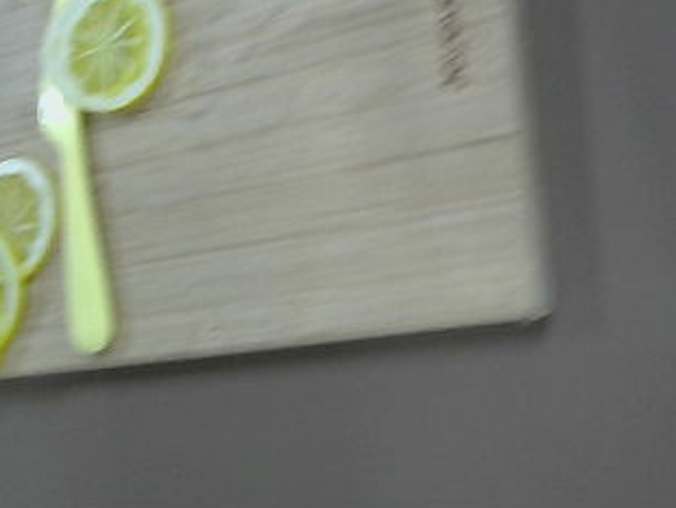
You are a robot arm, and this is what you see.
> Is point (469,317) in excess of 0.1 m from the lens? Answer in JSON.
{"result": true}
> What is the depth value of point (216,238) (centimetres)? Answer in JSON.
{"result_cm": 42.5}
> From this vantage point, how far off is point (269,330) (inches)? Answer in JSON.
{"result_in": 16.1}
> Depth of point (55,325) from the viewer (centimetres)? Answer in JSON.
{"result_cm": 47.3}
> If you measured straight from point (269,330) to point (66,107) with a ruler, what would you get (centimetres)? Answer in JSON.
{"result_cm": 15.0}
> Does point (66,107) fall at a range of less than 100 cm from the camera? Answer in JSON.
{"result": true}
